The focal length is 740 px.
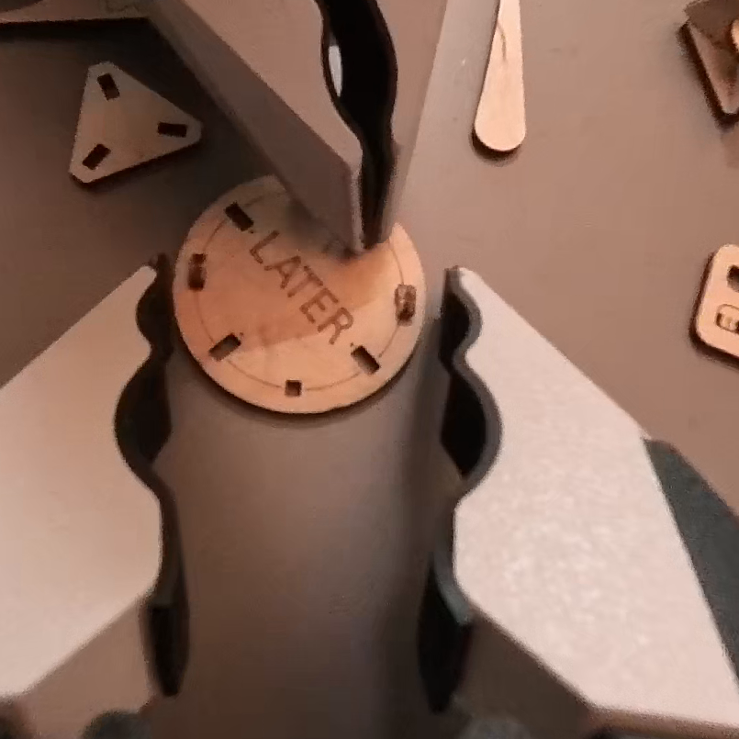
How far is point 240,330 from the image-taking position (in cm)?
14.9

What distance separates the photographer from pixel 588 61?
18.1 cm

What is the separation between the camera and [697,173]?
0.18 m

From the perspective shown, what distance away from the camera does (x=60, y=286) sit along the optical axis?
146mm
